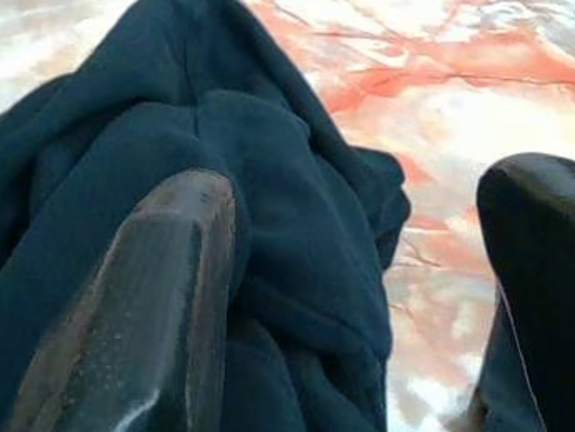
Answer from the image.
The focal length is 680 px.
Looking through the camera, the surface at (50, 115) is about 15.5 centimetres away.
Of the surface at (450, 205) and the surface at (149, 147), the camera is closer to the surface at (149, 147).
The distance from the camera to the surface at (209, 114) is 17.1 centimetres.
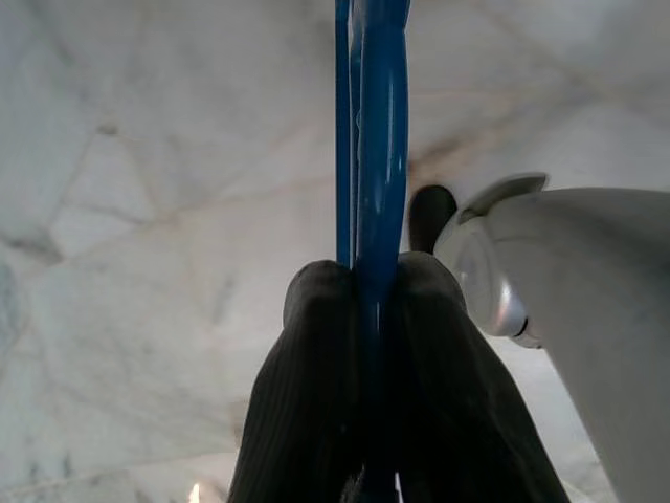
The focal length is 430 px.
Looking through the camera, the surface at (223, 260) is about 66.8 centimetres away.
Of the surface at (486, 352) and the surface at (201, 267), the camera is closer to the surface at (486, 352).
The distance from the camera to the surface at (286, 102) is 61.6 centimetres.
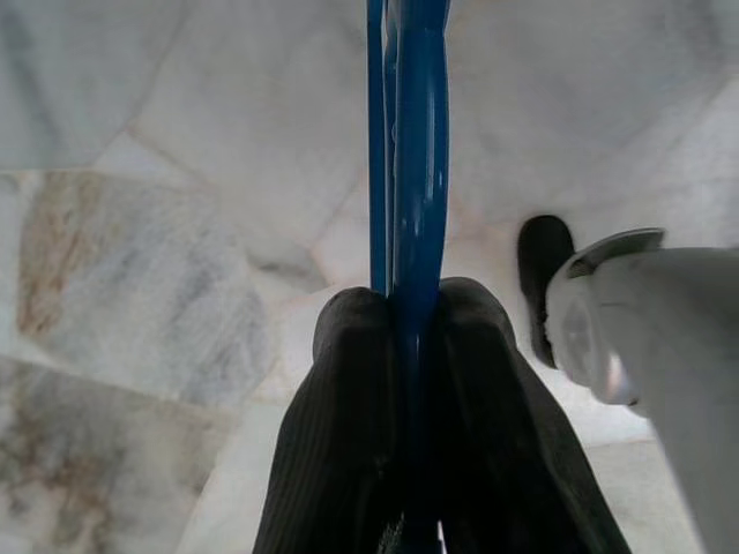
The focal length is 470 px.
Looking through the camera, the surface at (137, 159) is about 67.2 centimetres away.
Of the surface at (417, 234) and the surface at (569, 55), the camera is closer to the surface at (417, 234).
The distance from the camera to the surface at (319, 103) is 61.8 centimetres.
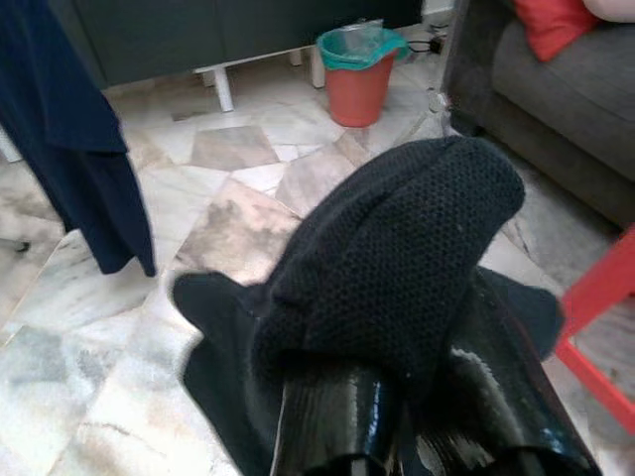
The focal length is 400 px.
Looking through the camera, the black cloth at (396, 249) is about 5.9 centimetres away.
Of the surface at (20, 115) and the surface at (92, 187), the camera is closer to the surface at (20, 115).
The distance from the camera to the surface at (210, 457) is 70.3 centimetres.
